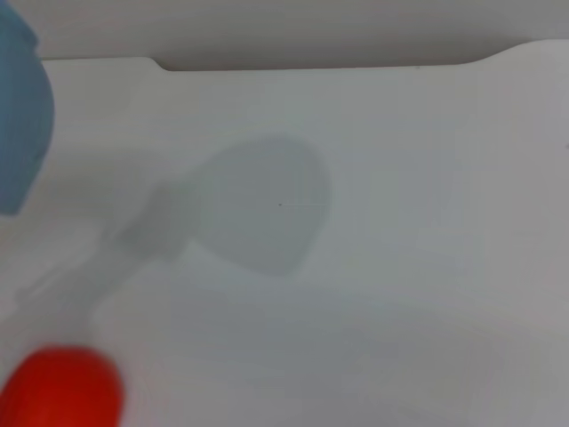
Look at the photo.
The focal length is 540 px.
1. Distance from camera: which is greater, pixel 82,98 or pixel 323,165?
Pixel 82,98 lies farther out.
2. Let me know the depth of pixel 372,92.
Looks like 44.1 centimeters.
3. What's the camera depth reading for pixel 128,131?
Depth: 52.9 centimeters.
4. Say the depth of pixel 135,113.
Roughly 54.6 centimeters.
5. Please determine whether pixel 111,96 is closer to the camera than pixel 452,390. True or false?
false
